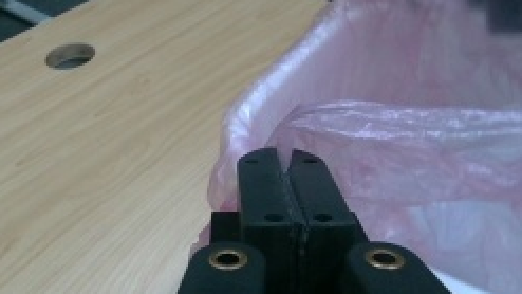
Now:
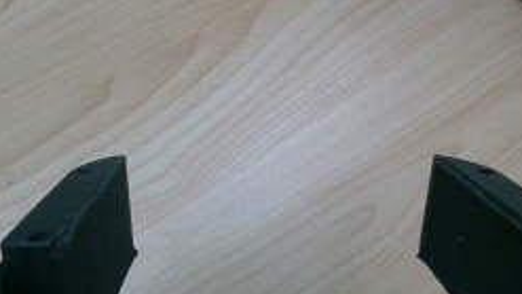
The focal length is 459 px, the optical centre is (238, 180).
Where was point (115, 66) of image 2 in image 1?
out of view
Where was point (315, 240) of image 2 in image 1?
out of view
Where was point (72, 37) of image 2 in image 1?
out of view
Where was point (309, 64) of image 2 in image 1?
out of view
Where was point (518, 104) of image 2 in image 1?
out of view
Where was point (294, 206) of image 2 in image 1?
out of view
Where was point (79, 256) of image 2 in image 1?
on the gripper
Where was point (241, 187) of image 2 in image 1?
out of view
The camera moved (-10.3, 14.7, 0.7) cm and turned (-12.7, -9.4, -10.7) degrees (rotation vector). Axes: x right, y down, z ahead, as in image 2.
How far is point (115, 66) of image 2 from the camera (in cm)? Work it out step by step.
Same point in image 1: out of view, so can't triangulate
Depth: about 23.0 cm
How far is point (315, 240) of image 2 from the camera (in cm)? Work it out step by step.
Same point in image 1: out of view, so can't triangulate
Depth: about 17.6 cm
